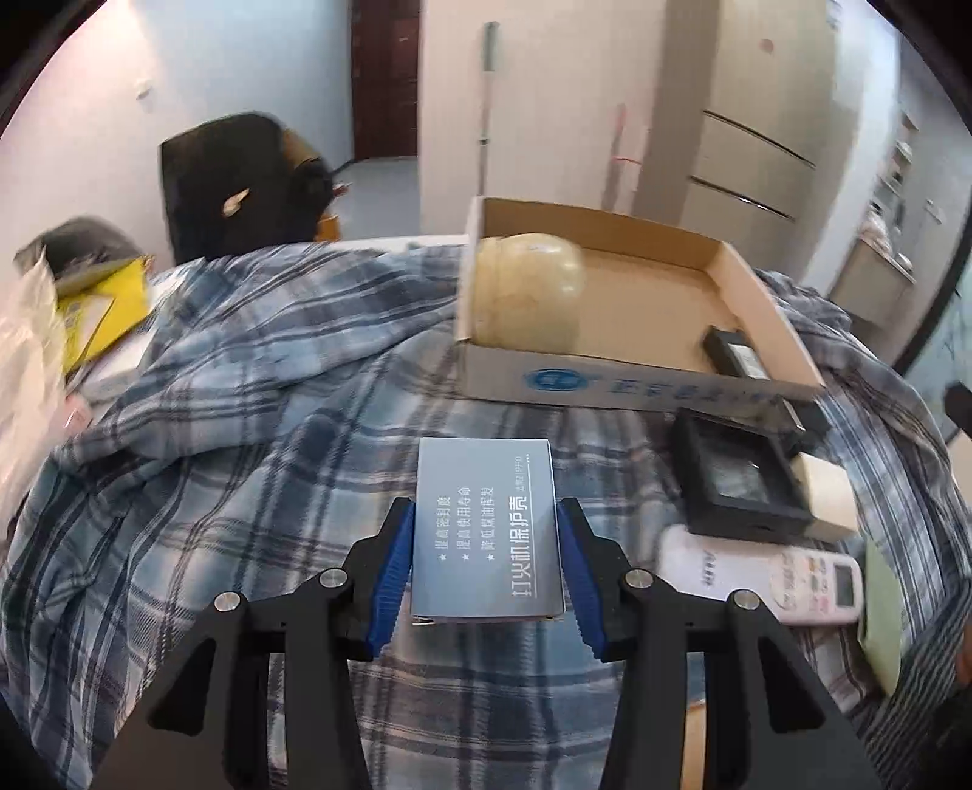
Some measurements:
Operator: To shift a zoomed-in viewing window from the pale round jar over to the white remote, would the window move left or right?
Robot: Right.
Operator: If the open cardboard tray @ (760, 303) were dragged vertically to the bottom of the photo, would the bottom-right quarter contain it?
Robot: Yes.
